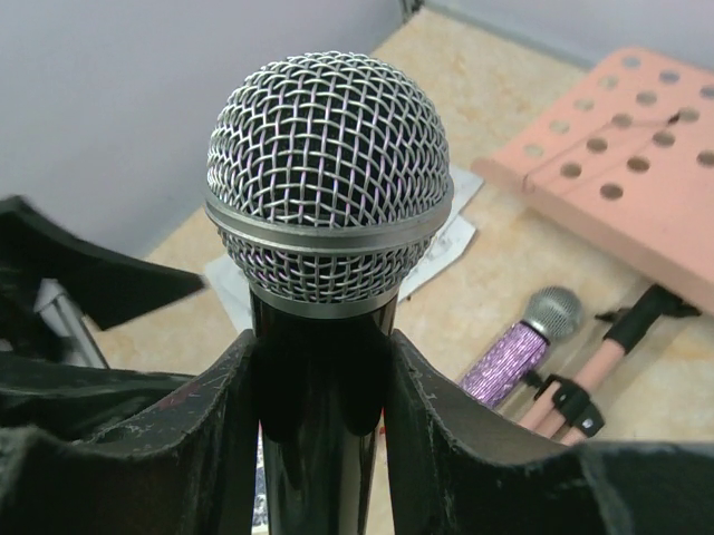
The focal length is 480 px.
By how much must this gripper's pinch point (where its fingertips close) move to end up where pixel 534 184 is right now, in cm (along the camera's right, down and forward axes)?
(16.8, -9.6, 28.8)

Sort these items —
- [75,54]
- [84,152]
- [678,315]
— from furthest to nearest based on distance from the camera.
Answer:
[84,152] → [75,54] → [678,315]

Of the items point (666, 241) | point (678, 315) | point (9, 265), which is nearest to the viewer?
point (9, 265)

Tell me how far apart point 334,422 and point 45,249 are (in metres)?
0.237

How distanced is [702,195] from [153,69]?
2.030 feet

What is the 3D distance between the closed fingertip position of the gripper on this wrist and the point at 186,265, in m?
0.552

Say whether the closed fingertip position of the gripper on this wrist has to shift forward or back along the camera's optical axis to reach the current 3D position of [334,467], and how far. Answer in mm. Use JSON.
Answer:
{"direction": "back", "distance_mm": 19}

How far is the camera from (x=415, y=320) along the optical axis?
53.2 centimetres

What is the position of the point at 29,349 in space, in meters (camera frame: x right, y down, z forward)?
(-0.179, 0.045, 0.255)

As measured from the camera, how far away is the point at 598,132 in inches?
19.58

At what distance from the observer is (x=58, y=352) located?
28.6 cm

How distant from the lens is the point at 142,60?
0.585m

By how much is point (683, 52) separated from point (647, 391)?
385 millimetres

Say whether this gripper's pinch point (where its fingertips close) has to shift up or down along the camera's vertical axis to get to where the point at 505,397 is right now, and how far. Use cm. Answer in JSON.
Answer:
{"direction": "down", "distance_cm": 9.9}

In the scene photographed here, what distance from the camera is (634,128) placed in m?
0.492

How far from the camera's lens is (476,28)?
719 millimetres

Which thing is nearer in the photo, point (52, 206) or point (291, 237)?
point (291, 237)

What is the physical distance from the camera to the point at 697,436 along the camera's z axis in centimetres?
41.8

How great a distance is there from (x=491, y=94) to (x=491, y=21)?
14.8 centimetres

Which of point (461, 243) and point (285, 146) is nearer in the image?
point (285, 146)

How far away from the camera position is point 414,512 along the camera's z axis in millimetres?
87

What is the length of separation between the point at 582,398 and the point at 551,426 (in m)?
0.035

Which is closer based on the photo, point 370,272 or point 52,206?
point 370,272

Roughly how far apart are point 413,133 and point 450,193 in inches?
0.62

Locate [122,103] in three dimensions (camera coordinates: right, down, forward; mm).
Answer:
(-297, -208, 597)

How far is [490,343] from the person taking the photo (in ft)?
1.641

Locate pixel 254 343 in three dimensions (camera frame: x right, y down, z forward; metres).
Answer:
(-0.026, 0.020, 0.123)
